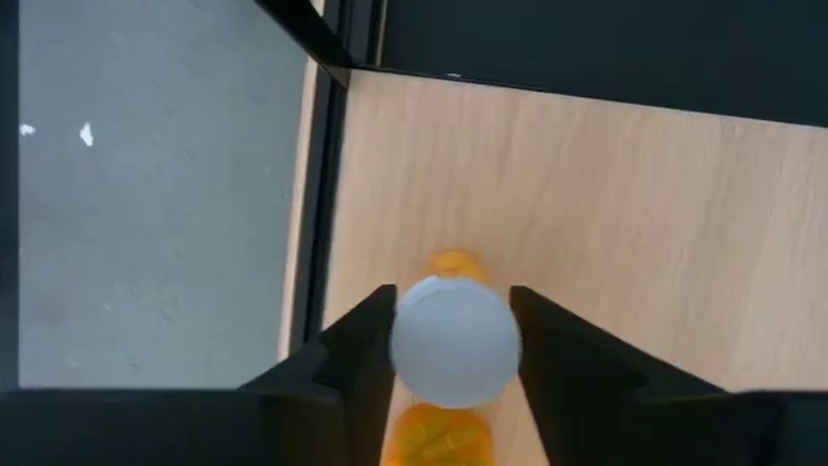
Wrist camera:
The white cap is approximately 26 millimetres in width.
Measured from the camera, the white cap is 83 millimetres away.
